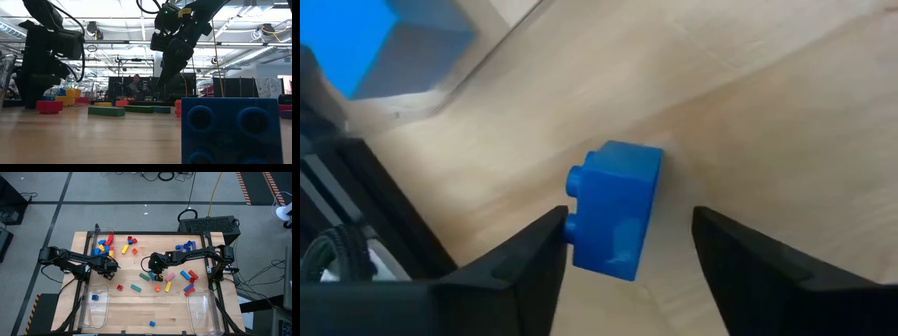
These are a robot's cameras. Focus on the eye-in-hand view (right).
Measure the sideways offset of the small blue block seen at <618, 219> from the jaws. Give it in centimetres.
0.6 cm left
What's the vertical misalignment between the gripper heading and the small blue block seen at <618, 219>, seen in the wrist cam, in centimetres?
1.5 cm up
